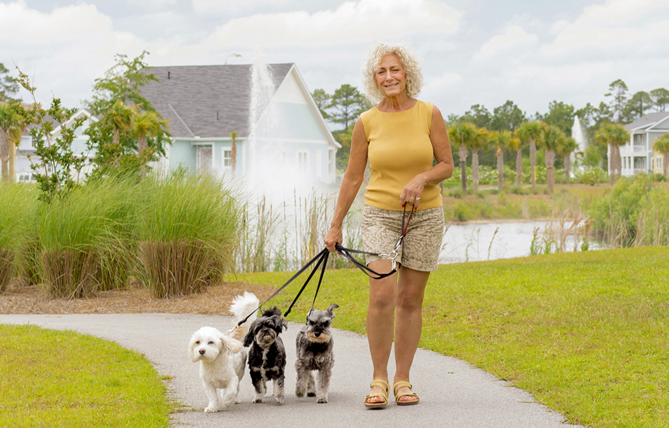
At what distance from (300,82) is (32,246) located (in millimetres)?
26499

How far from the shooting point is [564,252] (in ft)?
56.2

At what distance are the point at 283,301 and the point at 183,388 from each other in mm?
4569

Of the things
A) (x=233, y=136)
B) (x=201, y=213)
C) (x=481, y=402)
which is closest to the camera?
(x=481, y=402)

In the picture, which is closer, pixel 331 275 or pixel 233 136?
pixel 331 275

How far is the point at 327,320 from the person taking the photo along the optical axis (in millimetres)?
4844

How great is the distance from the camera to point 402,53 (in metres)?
4.93

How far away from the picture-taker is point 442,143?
4867 mm

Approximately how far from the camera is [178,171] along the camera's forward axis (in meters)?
11.2

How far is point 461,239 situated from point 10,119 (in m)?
25.8

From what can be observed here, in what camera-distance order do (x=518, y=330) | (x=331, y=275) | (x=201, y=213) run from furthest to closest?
(x=331, y=275)
(x=201, y=213)
(x=518, y=330)

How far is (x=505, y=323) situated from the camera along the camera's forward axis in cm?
818

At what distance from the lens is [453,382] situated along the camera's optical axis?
5.82 meters

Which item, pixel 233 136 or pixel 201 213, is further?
pixel 233 136

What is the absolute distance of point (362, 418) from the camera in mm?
4734

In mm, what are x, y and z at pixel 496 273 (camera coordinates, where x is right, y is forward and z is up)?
(2790, 12539, -1016)

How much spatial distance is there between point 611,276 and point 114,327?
24.2 ft

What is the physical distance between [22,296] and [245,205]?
365 cm

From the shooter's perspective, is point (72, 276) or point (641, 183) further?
point (641, 183)

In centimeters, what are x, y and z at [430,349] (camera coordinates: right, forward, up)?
(95, 721, -134)

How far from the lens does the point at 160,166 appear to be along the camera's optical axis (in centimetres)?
1159

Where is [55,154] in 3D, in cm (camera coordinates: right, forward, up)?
(-456, 1194, 98)

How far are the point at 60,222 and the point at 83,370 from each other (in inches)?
191
